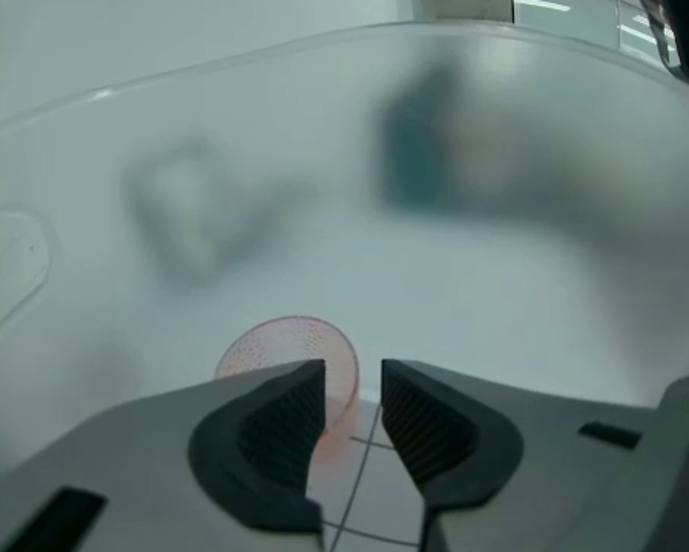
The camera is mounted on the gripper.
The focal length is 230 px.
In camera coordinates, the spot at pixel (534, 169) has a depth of 23.1 centimetres.
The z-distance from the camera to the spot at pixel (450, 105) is 24.8 centimetres.
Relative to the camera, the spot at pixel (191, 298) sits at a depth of 34.4 centimetres.
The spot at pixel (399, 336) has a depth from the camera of 31.5 centimetres.
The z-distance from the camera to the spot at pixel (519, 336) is 27.4 centimetres.
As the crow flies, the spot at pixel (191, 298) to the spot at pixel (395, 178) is 36.6 centimetres.
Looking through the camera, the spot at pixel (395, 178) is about 29.0 centimetres away.
